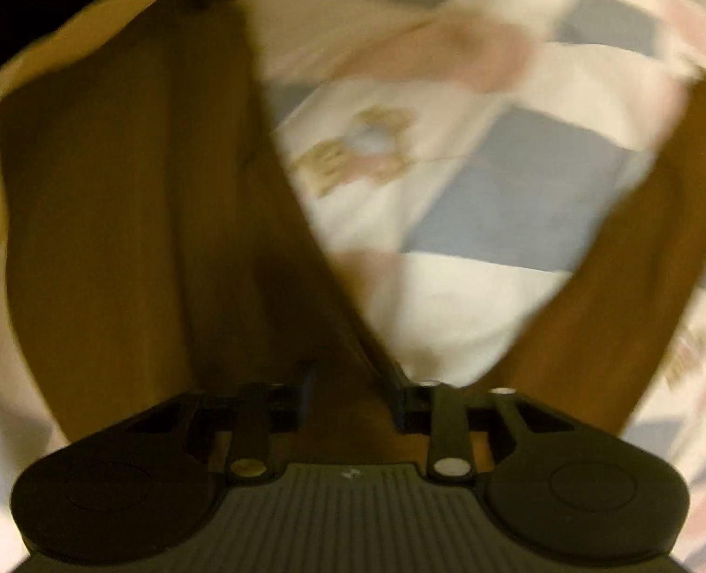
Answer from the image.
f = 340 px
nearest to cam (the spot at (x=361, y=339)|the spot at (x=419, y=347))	spot at (x=361, y=339)
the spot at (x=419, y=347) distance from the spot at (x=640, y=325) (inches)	7
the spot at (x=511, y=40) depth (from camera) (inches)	9
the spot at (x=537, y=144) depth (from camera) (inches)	8
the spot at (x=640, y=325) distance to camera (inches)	8
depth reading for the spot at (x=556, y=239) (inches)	8
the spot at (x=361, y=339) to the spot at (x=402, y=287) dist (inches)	2
